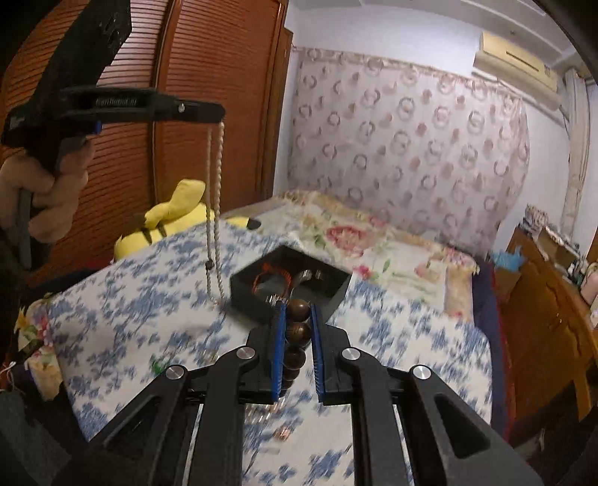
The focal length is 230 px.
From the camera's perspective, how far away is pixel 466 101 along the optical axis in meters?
1.21

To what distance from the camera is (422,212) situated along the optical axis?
6.084 ft

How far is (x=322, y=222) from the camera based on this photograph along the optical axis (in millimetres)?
1305

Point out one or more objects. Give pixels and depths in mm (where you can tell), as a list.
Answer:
- blue floral cloth (392, 336): 309 mm
- black box (289, 279)
- brown wooden bead bracelet (296, 332)
- pearl necklace (216, 209)

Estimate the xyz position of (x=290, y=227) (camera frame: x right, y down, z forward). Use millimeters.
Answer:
(-36, -125, 1162)

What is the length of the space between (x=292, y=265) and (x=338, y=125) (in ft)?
6.47

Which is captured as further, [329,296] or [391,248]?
[391,248]

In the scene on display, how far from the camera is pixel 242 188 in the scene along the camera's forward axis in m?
1.33

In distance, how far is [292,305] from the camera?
114 mm

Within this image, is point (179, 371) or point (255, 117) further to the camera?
point (255, 117)

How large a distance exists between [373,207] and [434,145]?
2.757 feet

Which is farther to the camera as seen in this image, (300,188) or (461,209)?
(300,188)

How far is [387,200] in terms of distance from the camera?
1984mm

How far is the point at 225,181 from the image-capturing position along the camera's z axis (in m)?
1.18

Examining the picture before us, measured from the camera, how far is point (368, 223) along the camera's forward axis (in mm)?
1371

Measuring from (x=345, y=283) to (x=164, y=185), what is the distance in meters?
0.89

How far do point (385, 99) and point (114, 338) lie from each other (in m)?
2.24

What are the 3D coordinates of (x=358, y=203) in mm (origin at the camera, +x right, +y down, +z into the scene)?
(584, -466, 2137)
